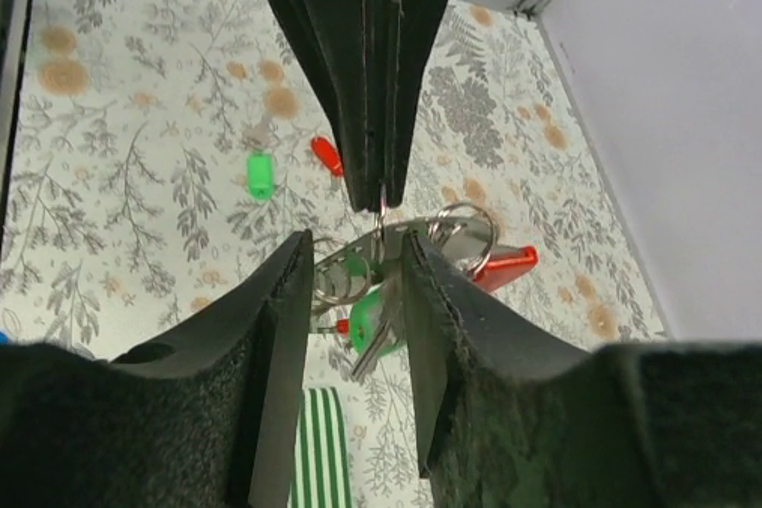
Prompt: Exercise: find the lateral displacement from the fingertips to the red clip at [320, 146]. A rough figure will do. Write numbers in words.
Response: four centimetres left

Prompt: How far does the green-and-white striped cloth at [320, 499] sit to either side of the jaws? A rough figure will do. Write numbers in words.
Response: three centimetres left

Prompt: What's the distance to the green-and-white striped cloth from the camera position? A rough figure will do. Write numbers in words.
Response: forty-two centimetres

